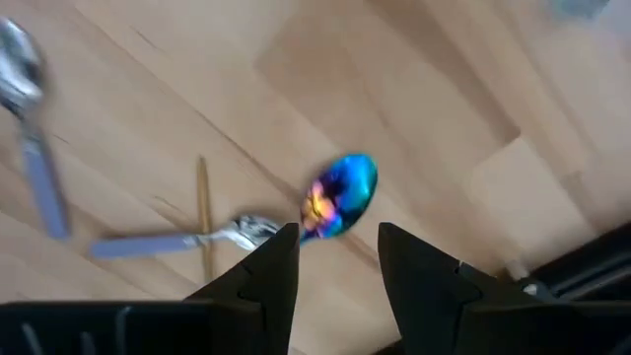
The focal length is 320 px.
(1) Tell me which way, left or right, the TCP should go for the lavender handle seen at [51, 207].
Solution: left
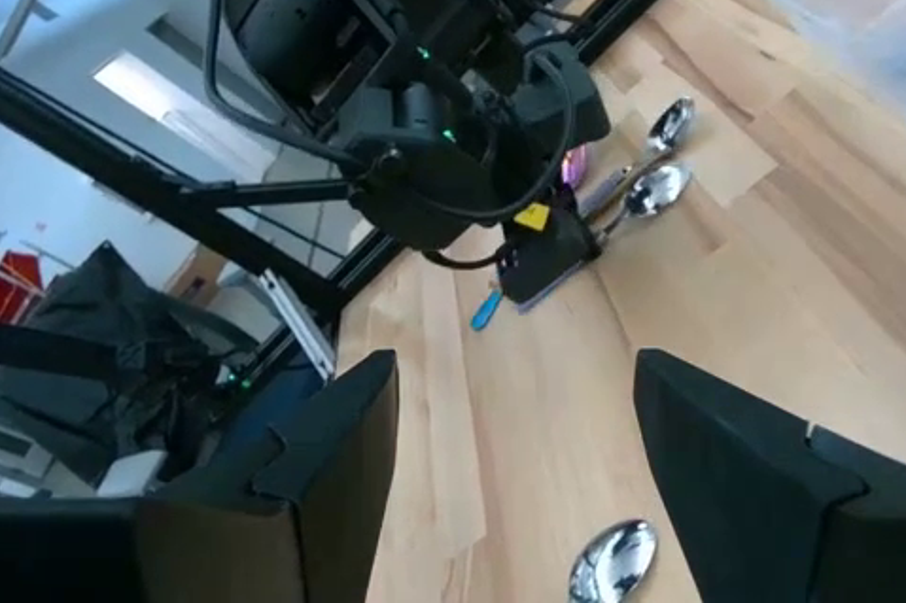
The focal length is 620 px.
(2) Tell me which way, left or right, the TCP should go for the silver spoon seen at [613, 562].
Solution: right
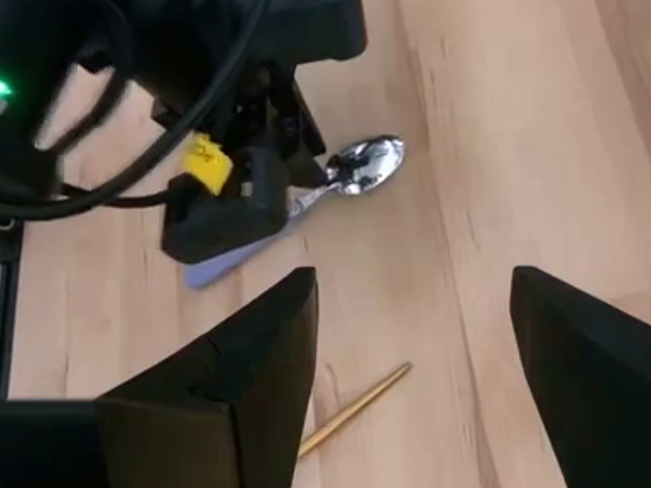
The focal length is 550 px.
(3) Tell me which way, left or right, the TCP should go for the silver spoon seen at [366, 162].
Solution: left
